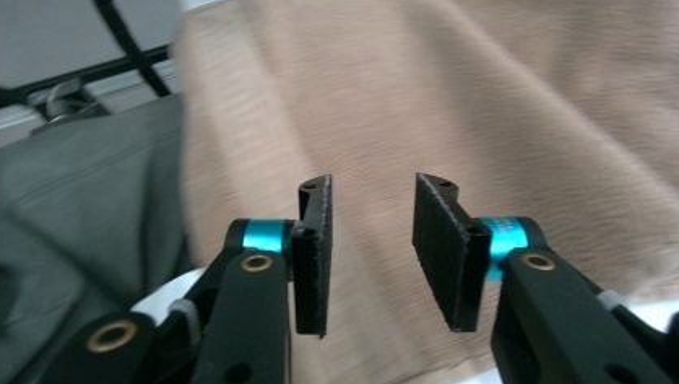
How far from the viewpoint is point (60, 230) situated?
0.254 metres

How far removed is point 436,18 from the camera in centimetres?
27.5

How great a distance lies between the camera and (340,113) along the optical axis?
0.758 feet

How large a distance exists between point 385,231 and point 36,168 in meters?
0.272

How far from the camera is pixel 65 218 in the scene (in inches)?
10.16

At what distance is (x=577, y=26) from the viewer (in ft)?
0.834

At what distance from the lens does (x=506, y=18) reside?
266mm

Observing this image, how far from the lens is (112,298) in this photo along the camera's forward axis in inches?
10.00

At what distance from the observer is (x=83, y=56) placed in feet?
4.135

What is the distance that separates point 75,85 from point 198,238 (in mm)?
1200

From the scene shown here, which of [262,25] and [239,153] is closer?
[239,153]

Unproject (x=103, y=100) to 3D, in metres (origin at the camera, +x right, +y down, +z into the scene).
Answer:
(-0.793, -0.308, 1.171)

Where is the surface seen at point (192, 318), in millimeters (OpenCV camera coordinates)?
(-26, 23, 63)

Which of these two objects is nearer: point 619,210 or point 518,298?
point 518,298

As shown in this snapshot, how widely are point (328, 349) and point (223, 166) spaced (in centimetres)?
12.4

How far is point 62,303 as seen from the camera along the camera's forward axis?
0.761 feet

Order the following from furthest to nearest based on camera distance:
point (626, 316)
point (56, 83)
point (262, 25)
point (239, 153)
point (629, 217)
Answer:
point (56, 83)
point (262, 25)
point (239, 153)
point (629, 217)
point (626, 316)

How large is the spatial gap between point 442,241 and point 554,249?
4.58 inches

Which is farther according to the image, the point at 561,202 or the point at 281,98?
the point at 281,98

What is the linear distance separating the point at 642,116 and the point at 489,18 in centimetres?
12.4

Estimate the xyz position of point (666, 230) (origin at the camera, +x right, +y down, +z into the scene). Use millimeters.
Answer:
(157, 18, 169)

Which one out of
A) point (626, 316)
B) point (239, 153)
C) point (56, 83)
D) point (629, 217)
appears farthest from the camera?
point (56, 83)

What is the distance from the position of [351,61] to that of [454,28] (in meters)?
0.083
